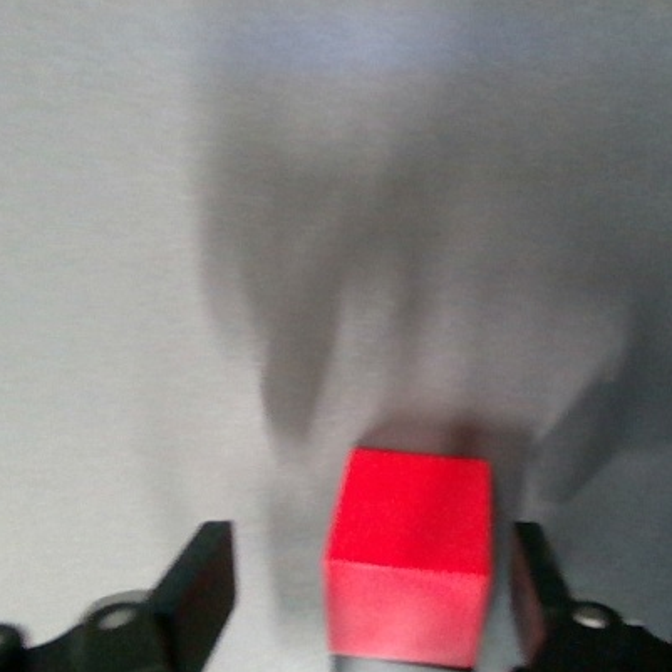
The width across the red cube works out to 1.4in.
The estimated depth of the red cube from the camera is 5.4in.
